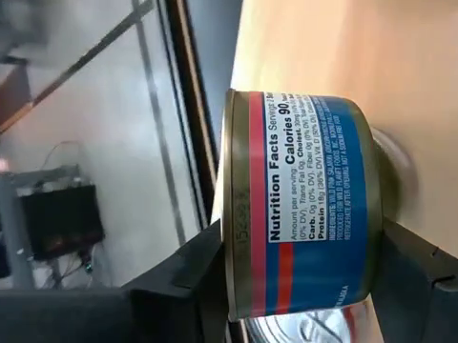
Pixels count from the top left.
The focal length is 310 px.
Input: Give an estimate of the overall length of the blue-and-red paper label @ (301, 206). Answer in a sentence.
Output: I make the blue-and-red paper label @ (301, 206) about 6.4 centimetres.
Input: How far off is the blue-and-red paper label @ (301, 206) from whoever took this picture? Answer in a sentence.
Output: I'd say 8.0 centimetres.
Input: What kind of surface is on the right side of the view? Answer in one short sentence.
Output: It is a smooth, light tan surface that looks like wood.
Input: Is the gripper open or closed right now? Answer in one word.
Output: Open
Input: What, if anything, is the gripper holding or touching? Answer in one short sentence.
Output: It is holding a can with a nutrition label on its side.
